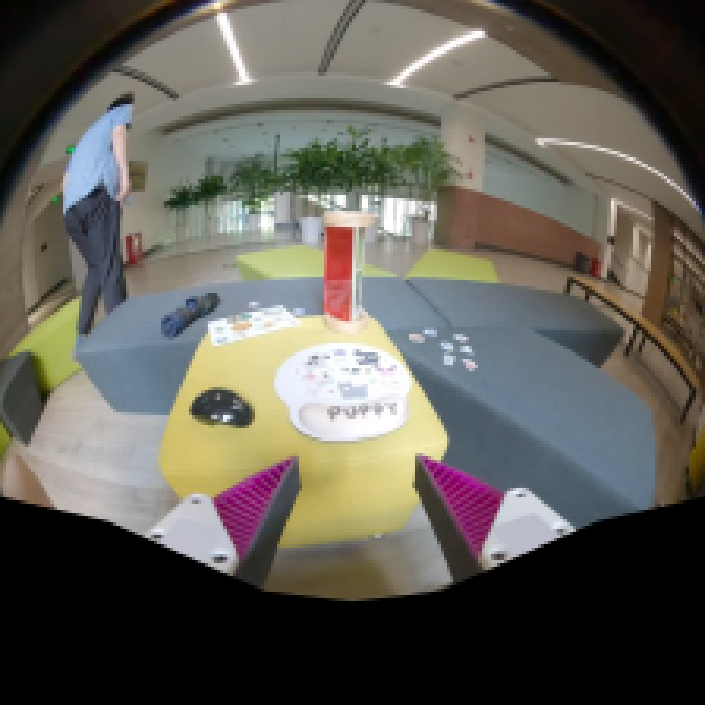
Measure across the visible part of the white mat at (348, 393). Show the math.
Actual size ≈ 19.8 cm
Edge pixels: (278, 393), (407, 393)
Size in pixels = 407 - 278 = 129 px
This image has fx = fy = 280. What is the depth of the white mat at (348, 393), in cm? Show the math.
Distance = focal length × actual size / size in pixels = 280 × 19.8 / 129 = 43.0 cm
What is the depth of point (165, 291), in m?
0.986
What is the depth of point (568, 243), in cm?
469.8
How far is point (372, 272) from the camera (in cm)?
118.7
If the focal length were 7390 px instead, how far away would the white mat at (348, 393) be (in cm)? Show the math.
Distance = focal length × actual size / size in pixels = 7390 × 19.8 / 129 = 1134.3 cm
